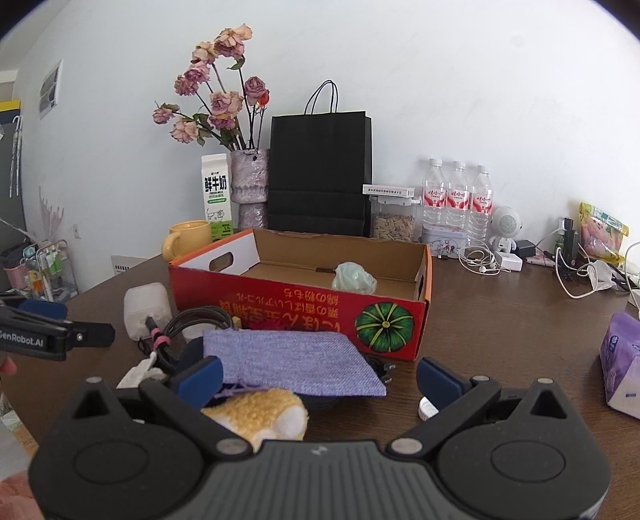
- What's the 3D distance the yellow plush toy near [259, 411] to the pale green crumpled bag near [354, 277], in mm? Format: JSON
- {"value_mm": 237}
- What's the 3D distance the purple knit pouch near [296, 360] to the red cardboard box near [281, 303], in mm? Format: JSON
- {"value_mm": 89}
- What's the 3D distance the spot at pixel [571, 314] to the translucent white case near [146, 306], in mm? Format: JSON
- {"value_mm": 647}
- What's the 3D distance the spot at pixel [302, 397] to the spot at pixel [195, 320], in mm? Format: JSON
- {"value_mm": 169}
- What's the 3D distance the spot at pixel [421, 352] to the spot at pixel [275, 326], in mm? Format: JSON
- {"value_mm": 166}
